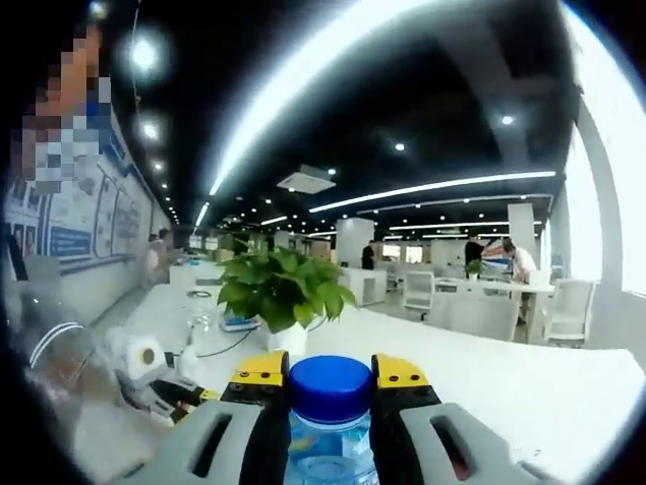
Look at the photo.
Operator: Which sits in front relative to the camera, the surface at (325,126) or the surface at (346,248)?
Robot: the surface at (325,126)
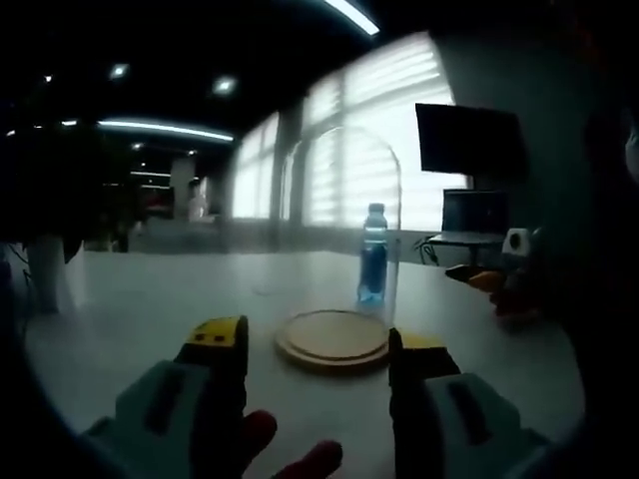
Operator: Which sits in front relative to the camera, the surface at (412,81) or the surface at (402,280)?
Robot: the surface at (402,280)
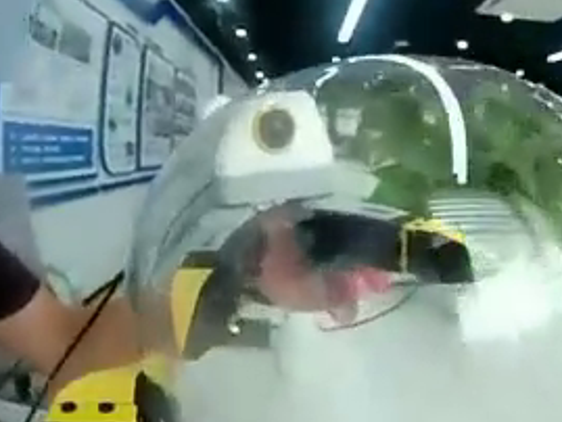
Operator: Which sits in front relative to the camera, the surface at (389,5) or the surface at (126,126)?
Robot: the surface at (126,126)
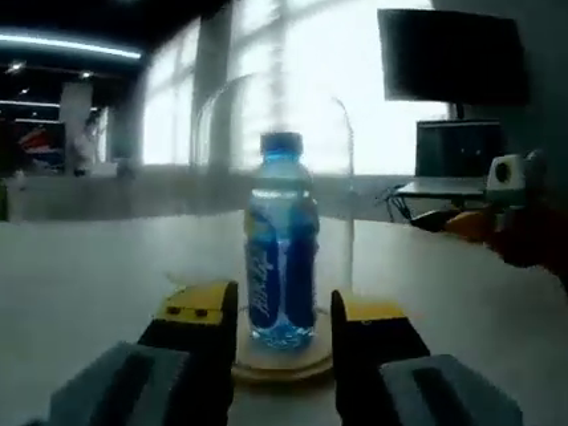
Operator: Which sits in front relative to the camera, the surface at (297,275) or the surface at (199,90)?
Robot: the surface at (297,275)
